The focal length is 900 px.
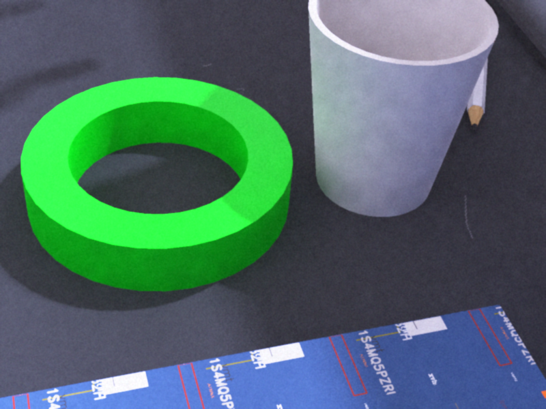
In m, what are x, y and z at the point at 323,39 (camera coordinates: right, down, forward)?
(0.020, -0.063, 0.347)

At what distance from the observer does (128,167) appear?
0.413 m

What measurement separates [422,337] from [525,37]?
260 mm

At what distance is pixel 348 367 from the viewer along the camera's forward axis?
0.298 m

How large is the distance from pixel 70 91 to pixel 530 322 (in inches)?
9.75

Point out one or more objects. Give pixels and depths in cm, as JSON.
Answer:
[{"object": "cup", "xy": [390, 101], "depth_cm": 34.7}]

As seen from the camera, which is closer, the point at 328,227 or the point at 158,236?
the point at 158,236

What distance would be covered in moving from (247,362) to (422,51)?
17.7cm

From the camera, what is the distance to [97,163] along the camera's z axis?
1.359ft

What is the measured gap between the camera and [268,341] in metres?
0.343

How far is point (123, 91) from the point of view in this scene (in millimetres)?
416

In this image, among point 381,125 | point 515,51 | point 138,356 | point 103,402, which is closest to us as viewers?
point 103,402

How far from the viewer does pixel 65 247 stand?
0.356 metres

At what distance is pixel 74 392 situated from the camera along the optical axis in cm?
28.3

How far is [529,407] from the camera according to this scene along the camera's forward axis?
29.0cm

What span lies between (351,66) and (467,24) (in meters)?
0.068

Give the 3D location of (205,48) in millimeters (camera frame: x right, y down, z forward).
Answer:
(-37, -85, 491)

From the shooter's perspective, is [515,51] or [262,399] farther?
[515,51]
